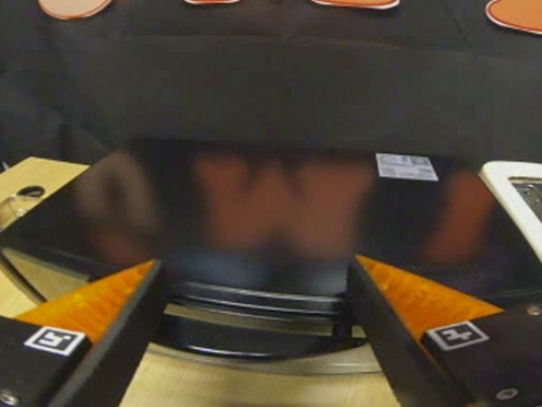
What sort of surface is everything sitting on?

Things are sitting on a light wood-coloured surface, with a dark cloth-like backdrop behind.

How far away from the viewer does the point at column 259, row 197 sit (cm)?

26.7 centimetres

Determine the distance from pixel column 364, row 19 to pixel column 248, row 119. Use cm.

30.3 centimetres

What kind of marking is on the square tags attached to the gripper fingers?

black and white fiducial-style pattern

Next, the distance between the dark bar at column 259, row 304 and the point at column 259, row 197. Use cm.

11.4 centimetres

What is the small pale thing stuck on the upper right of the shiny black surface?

a white printed label

